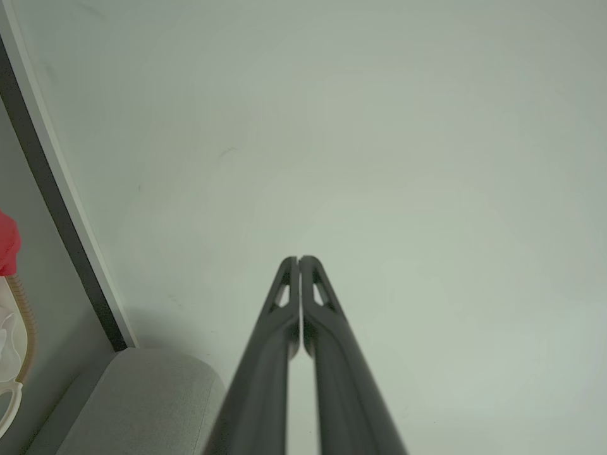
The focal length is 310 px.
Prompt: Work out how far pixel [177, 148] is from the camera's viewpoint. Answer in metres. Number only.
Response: 0.535

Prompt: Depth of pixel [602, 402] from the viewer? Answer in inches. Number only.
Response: 34.5

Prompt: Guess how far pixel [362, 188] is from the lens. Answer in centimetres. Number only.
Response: 57.5

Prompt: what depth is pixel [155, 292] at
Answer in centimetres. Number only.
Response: 70.6

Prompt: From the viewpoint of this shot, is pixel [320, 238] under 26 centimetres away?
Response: nope

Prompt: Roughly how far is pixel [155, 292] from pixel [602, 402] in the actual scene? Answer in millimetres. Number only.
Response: 1308

